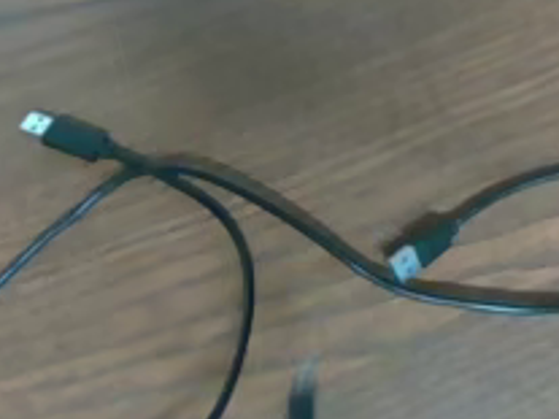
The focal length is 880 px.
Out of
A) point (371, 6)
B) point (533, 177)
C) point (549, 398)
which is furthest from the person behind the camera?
point (371, 6)

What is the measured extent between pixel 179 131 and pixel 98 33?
68 millimetres

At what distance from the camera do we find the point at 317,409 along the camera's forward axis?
0.375m

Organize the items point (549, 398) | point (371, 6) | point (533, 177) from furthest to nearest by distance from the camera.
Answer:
point (371, 6), point (533, 177), point (549, 398)

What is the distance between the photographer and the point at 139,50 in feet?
1.397

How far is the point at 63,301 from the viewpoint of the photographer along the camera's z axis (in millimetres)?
395

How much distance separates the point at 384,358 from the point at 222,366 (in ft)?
0.227

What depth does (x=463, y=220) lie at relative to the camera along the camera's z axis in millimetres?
390

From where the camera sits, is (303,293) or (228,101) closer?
(303,293)

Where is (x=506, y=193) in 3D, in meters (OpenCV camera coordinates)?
(0.102, -0.008, 0.393)

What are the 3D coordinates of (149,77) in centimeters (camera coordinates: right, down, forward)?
(-6.3, -6.4, 42.2)

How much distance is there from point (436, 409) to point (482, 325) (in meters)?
0.040

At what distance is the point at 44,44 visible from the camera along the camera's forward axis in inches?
16.94

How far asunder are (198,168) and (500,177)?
0.138m

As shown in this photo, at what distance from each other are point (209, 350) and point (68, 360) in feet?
0.201

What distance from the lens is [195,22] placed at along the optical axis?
42.8 cm

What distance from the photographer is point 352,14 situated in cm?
42.3

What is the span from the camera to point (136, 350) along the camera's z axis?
0.387 m

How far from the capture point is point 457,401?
14.61 inches

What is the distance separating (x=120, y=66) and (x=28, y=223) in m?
0.086

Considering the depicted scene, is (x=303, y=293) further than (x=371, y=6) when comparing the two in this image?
No

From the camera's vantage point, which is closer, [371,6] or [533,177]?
[533,177]

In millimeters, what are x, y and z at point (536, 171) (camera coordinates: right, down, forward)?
(116, -17, 395)
